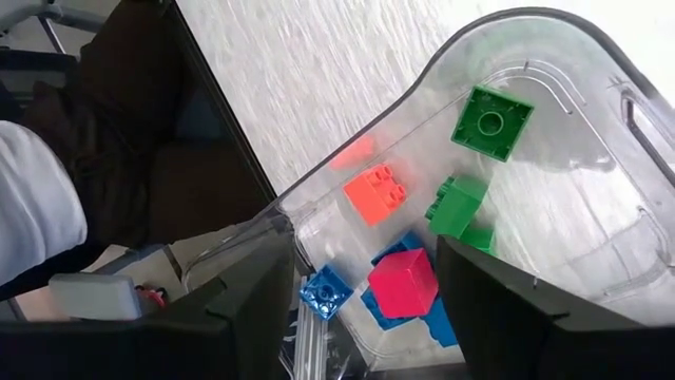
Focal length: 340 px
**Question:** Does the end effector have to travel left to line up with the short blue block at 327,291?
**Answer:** Yep

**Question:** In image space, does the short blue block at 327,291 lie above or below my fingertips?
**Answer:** Below

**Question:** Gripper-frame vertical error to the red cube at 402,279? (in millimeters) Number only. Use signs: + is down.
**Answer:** 63

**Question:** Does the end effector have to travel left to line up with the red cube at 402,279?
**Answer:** Nope

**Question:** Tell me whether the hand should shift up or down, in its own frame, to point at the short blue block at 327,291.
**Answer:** down

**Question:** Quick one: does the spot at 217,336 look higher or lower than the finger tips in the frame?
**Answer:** Lower

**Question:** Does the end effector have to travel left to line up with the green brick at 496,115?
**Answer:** Nope

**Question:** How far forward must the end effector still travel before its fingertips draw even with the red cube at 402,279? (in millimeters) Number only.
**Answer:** 73

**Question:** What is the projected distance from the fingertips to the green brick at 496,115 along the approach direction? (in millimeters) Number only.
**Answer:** 92

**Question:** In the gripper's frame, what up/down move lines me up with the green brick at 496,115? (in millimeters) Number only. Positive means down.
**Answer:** -29

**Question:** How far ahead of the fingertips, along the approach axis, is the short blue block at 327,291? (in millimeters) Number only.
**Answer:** 138

